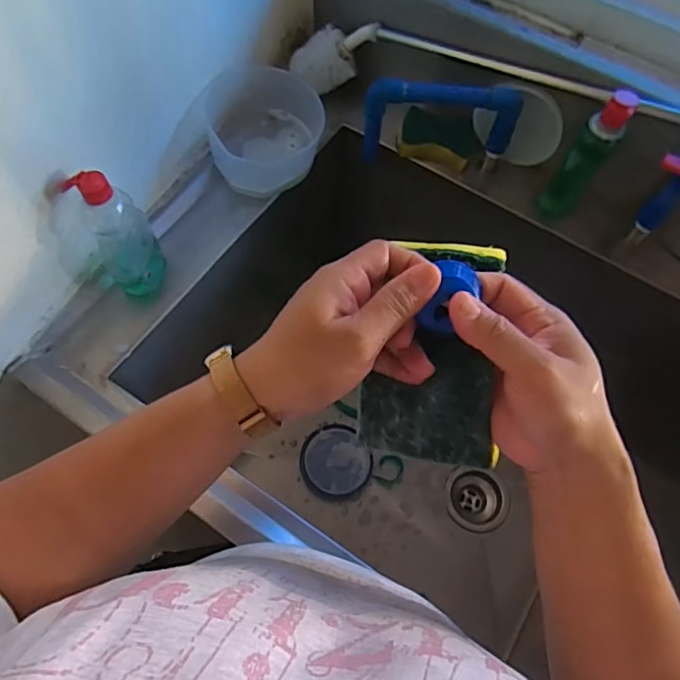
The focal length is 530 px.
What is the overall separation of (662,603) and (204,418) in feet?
0.869

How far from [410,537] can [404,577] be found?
2.45 inches

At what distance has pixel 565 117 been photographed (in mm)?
630

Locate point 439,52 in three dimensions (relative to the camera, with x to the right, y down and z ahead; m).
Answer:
(0.126, -0.361, 0.671)

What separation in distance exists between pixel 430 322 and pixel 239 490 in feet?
0.980

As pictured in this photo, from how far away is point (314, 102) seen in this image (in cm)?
66.0

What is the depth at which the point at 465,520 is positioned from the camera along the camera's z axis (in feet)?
2.882

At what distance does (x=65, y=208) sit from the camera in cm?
51.6

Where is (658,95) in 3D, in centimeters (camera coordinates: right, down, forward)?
(33.5, -25.7, 56.5)

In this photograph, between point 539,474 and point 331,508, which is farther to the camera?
point 331,508

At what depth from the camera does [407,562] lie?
2.774 feet

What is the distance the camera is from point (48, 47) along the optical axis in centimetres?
42.5

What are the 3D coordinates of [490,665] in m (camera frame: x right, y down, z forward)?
(0.067, 0.146, 0.238)

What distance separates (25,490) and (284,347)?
16.4cm

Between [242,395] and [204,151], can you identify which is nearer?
[242,395]

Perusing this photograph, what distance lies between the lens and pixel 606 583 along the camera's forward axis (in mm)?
291

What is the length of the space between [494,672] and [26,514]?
9.68 inches

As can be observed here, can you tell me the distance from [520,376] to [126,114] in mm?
469

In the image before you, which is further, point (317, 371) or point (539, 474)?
point (539, 474)

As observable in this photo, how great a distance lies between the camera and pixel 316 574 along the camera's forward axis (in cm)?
33.7

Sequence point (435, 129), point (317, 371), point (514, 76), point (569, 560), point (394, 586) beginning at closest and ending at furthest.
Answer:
point (317, 371), point (569, 560), point (394, 586), point (514, 76), point (435, 129)

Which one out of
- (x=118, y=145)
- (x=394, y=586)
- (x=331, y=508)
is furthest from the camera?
(x=331, y=508)

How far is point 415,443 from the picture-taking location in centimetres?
34.9
